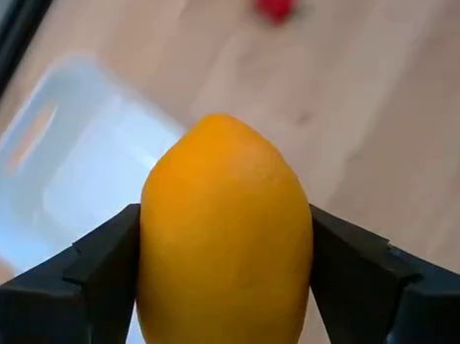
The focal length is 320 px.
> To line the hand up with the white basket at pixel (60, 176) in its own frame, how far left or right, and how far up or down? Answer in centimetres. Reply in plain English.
To line the gripper up with the white basket at pixel (60, 176) in its own frame, it should move 12.3 cm left and 4.4 cm down.
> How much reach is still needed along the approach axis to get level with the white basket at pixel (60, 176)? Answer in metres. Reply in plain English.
The gripper's remaining advance to be level with the white basket at pixel (60, 176) is 0.160 m.
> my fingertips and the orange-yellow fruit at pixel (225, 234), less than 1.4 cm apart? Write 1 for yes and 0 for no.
0
